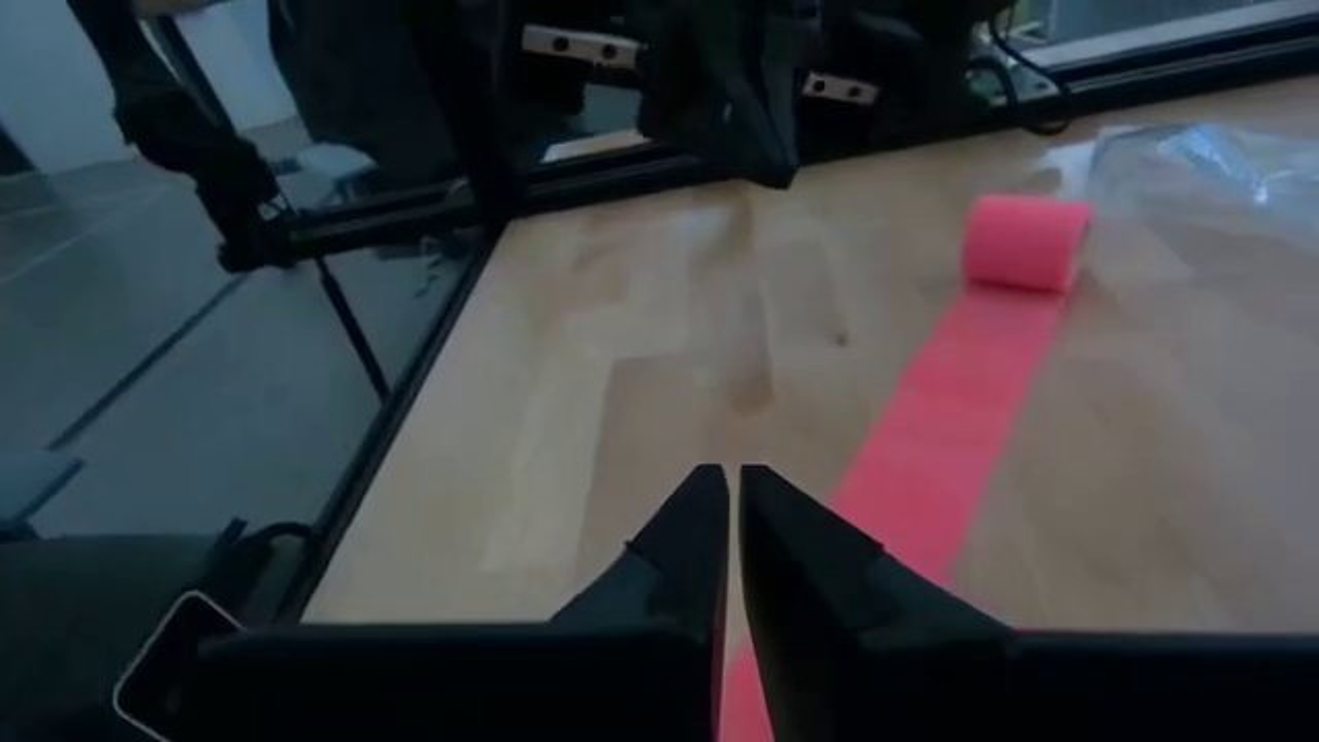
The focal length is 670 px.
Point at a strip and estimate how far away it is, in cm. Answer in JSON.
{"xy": [918, 475], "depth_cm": 26.9}
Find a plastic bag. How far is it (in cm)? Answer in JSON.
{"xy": [1206, 174], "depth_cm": 40.6}
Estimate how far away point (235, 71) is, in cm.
315.3
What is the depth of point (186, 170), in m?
0.556
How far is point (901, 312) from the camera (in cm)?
36.0
